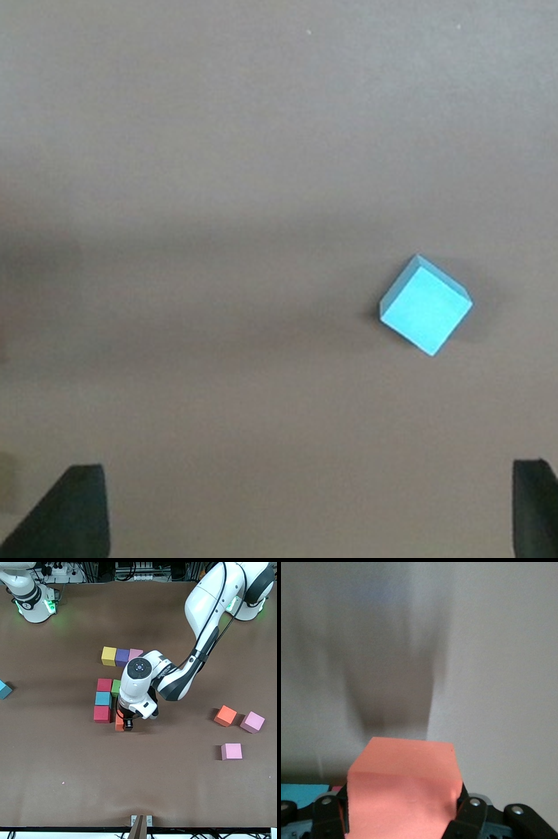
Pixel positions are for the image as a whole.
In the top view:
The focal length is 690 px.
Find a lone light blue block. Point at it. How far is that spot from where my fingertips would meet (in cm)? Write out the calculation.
Where the fingertips would meet: at (312, 470), depth ≈ 16.4 cm
Lone light blue block: at (425, 303), depth ≈ 60.8 cm
Ahead = object depth - fingertip depth = 60.8 - 16.4 = 44.4 cm
Right of the fingertips ≈ 7.0 cm
Down from the fingertips ≈ 1.4 cm
Total distance = √(ahead² + right² + down²) = √(44.4² + 7.0² + 1.4²) = 45.0 cm
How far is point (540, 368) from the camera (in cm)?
67.4
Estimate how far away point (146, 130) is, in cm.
64.9
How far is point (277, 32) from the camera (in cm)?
63.3
